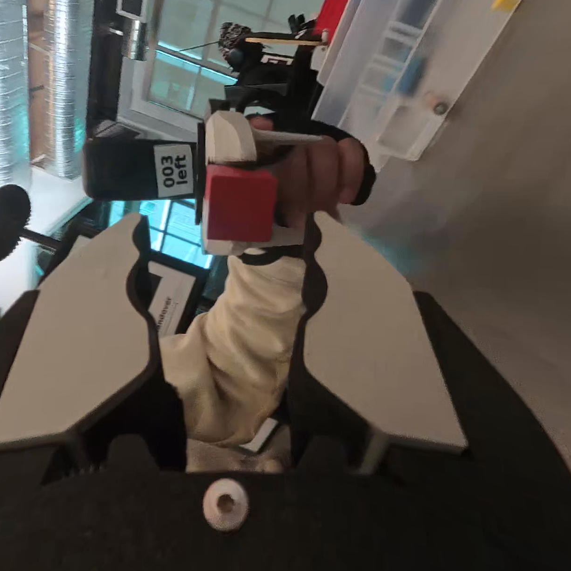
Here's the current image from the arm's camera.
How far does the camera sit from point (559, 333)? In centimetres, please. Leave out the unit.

16.1

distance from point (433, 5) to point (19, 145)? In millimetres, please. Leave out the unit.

3593

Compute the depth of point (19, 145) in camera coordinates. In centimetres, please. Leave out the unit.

278.4

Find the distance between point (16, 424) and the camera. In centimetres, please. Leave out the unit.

5.9

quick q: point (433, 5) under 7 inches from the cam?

nope

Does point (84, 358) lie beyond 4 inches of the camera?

nope

